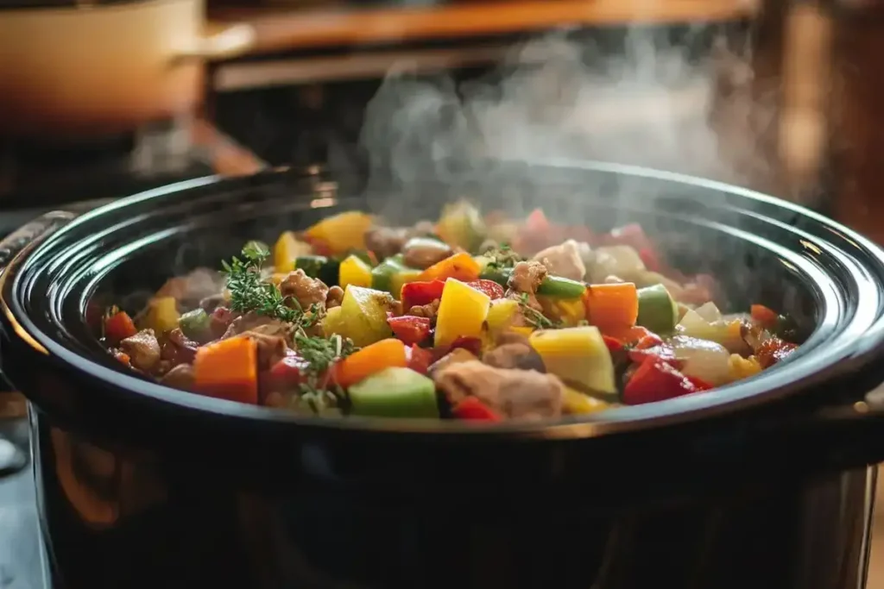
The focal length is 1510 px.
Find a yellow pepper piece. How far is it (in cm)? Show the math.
Position in the image: (577, 357)
Opposite edges: (535, 331), (616, 387)
Size in the image = sqrt((616 - 535)^2 + (387 - 331)^2) = 98 px
Actual size ≈ 3.4 cm
Distance from the camera = focal length * actual size / size in the image = 1510 * 3.4 / 98 = 52.4 cm
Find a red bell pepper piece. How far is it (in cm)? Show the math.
Position in the image: (657, 383)
Opposite edges: (624, 388), (703, 389)
Size in the image = sqrt((703 - 624)^2 + (389 - 388)^2) = 79 px
Actual size ≈ 2.6 cm
Distance from the camera = focal length * actual size / size in the image = 1510 * 2.6 / 79 = 49.7 cm
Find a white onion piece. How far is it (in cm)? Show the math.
Position in the image: (703, 360)
Opposite edges: (670, 339), (729, 376)
Size in the image = sqrt((729 - 670)^2 + (376 - 339)^2) = 70 px
Actual size ≈ 2.4 cm
Distance from the camera = focal length * actual size / size in the image = 1510 * 2.4 / 70 = 51.8 cm
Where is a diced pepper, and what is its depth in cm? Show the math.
Position in the image: (394, 395)
Opposite edges: (349, 394), (435, 396)
Size in the image = sqrt((435 - 349)^2 + (396 - 394)^2) = 86 px
Actual size ≈ 2.7 cm
Distance from the camera = focal length * actual size / size in the image = 1510 * 2.7 / 86 = 47.4 cm
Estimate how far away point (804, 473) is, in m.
0.43
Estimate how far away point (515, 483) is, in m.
0.41
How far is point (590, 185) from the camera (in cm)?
67.6
